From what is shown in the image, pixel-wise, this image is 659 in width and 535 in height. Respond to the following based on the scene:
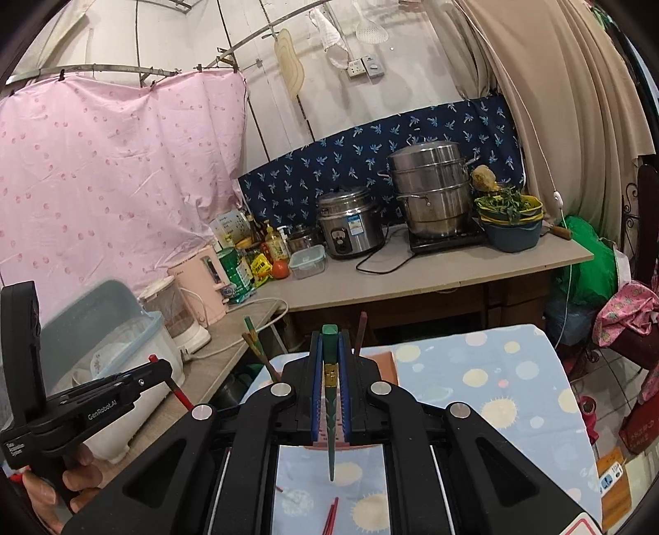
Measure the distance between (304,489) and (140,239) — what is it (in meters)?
0.902

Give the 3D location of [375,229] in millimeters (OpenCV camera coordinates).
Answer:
(179, -190, 1015)

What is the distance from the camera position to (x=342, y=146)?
3.578ft

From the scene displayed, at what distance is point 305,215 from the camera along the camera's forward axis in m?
1.337

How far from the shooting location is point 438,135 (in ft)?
3.128

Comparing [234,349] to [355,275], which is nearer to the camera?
[234,349]

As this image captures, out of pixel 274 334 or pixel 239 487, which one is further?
pixel 274 334

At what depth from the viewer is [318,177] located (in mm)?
1197

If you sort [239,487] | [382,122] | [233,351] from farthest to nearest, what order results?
[382,122] > [233,351] > [239,487]

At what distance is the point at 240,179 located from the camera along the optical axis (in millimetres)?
1297

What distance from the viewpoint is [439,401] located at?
373mm

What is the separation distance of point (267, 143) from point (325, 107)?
0.387 meters

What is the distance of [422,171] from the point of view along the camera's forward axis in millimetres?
738

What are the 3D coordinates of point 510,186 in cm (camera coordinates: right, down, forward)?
(75.3, -38.0, 83.3)

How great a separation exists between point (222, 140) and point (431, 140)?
102.8 centimetres

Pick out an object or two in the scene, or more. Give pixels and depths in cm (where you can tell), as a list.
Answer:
- green chopstick (330, 411)
- holder (387, 364): 34.7 cm

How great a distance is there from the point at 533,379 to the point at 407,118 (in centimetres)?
109.7

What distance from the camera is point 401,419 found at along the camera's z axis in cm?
6.0
